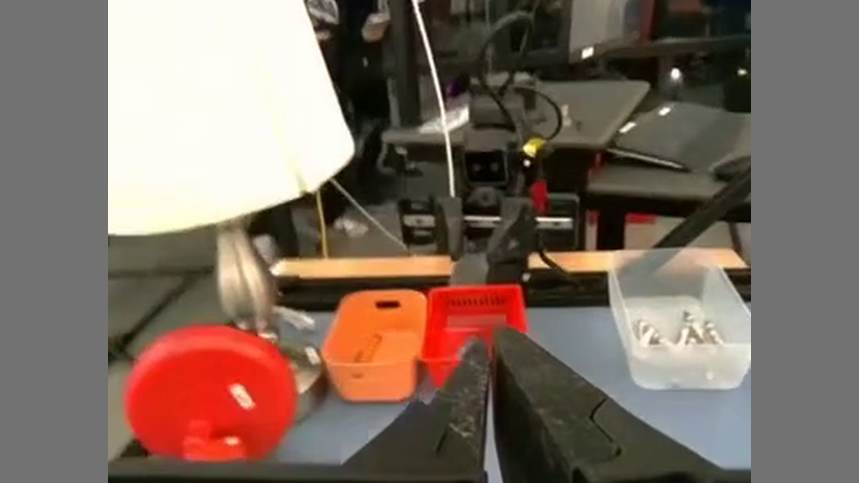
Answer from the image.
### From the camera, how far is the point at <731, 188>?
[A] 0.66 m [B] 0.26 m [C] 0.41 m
A

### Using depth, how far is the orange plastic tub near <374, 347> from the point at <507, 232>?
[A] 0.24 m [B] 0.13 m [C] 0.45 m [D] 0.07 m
A

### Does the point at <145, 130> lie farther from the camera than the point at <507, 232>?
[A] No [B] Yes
A

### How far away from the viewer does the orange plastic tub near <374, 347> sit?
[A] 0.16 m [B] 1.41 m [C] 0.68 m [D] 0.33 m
C

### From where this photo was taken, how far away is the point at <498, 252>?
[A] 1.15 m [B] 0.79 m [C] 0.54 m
C

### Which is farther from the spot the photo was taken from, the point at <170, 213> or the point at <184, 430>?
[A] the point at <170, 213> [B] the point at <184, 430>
B

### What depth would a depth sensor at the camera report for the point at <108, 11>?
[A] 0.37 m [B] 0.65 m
A

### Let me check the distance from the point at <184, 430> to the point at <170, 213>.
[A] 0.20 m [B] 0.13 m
A

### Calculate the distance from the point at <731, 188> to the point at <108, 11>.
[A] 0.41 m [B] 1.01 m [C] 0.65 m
C

